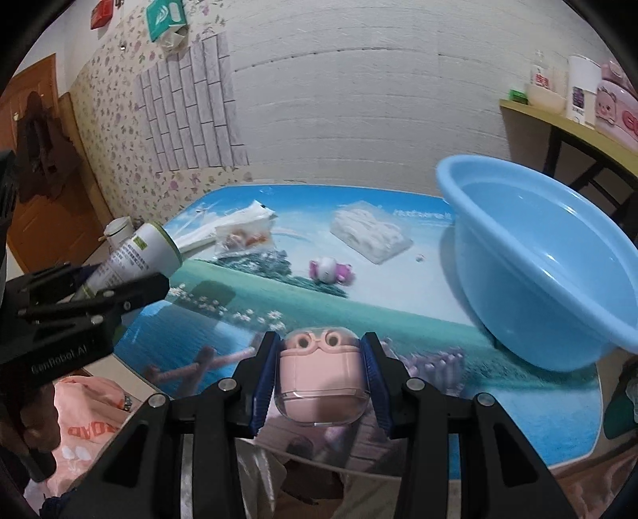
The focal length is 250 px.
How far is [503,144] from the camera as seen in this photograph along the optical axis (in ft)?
1.716

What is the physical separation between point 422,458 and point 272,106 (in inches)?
36.35

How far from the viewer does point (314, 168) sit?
82.6cm

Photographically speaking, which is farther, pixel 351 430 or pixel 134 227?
pixel 134 227

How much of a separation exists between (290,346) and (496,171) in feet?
0.918

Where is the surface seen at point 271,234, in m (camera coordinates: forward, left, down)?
(0.282, 0.057, -0.047)

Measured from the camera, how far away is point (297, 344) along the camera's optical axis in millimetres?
105

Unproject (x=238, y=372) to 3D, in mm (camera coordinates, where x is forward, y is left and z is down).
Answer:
(82, 30, 37)

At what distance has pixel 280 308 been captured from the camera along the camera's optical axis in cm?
19.5

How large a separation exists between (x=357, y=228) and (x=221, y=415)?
213mm

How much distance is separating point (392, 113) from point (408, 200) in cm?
48.3

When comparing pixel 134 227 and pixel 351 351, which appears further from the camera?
pixel 134 227

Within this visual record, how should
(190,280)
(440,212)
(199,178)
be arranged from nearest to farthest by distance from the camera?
(190,280)
(440,212)
(199,178)

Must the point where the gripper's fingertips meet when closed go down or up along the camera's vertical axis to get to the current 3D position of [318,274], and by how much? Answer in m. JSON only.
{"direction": "up", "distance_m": 0.036}

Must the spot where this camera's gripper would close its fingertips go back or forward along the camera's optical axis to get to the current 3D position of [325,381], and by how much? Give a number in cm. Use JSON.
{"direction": "back", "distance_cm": 3.8}

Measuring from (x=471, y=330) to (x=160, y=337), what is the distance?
26.1 centimetres

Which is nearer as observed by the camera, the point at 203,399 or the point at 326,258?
the point at 203,399

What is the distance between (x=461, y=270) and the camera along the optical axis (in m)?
0.175

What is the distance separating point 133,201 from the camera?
129.9 cm

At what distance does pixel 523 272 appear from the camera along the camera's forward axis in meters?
0.082

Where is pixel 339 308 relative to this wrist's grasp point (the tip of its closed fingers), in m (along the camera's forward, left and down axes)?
(0.062, -0.015, -0.009)

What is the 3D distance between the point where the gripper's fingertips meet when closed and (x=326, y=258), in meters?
0.087

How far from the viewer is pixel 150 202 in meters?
1.245

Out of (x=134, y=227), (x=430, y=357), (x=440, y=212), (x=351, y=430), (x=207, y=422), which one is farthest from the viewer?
(x=134, y=227)

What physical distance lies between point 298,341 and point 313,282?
4.40 inches

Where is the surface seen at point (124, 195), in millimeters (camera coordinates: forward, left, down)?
(1283, 1425, -570)

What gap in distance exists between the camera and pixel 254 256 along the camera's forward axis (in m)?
0.251
